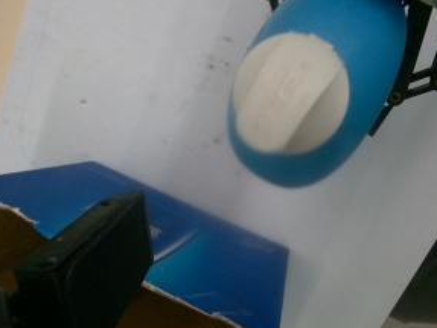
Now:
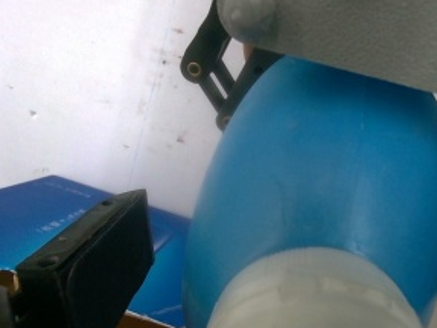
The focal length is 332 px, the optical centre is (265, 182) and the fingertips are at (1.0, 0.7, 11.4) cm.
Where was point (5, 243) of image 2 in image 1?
[54, 216]
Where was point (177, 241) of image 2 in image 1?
[206, 236]
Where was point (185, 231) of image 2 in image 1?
[214, 228]
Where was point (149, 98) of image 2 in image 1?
[192, 99]
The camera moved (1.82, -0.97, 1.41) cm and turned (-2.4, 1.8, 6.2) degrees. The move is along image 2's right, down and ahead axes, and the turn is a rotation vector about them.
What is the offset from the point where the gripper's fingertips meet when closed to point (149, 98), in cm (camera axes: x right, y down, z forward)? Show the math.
In image 1: (192, 99)
Lens distortion: small
With the camera's turn undone = (192, 99) rotated by (2.4, -1.8, -6.2) degrees = (171, 93)
Parallax in x = 171 − 149 = 22 px
Pixels from centre = 171 − 265 = -94 px
Depth = (focal length × move right − pixels from centre × move ahead) ÷ parallax = (332 × 1.82 − (-94) × 1.41) ÷ 22 = (604.24 − (-132.54)) ÷ 22 = 736.78 ÷ 22 = 33.5 cm
Right of the camera = (x − centre x) × depth ÷ focal length = (149 − 265) × 33.5 ÷ 332 = -11.7 cm
Down from the camera = (y − centre y) × depth ÷ focal length = (98 − 182) × 33.5 ÷ 332 = -8.5 cm
Offset = (right, down, depth) − fingertips = (-11.7, -8.5, 33.5) − (1.0, 0.7, 11.4) = (-12.7, -9.2, 22.1) cm
Between the fingers? no
